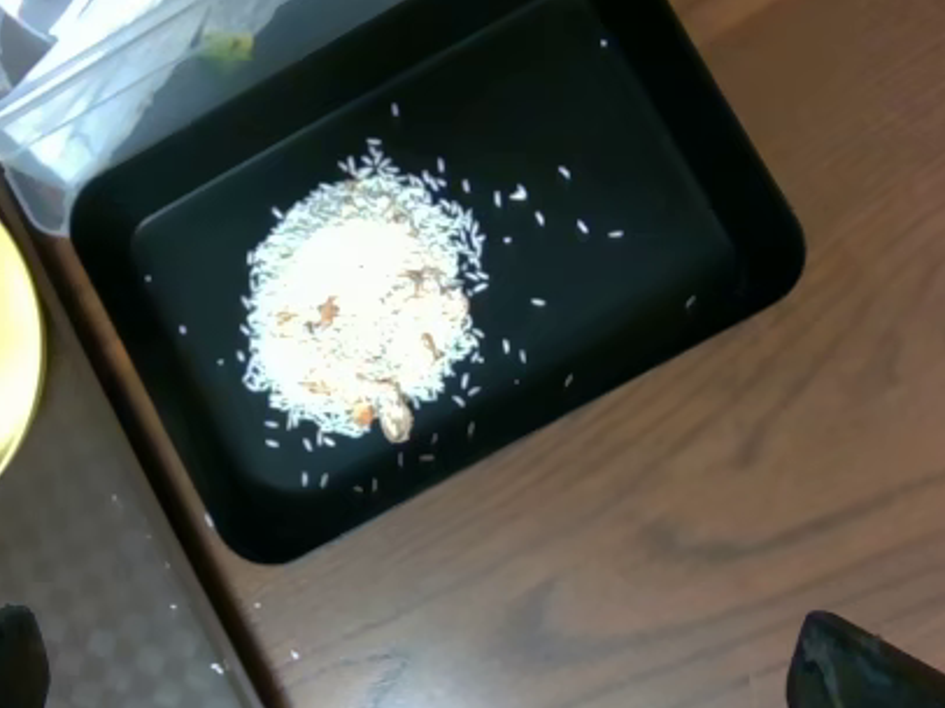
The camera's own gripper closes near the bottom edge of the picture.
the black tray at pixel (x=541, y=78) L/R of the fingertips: Right
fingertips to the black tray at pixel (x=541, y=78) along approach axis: 12.2 in
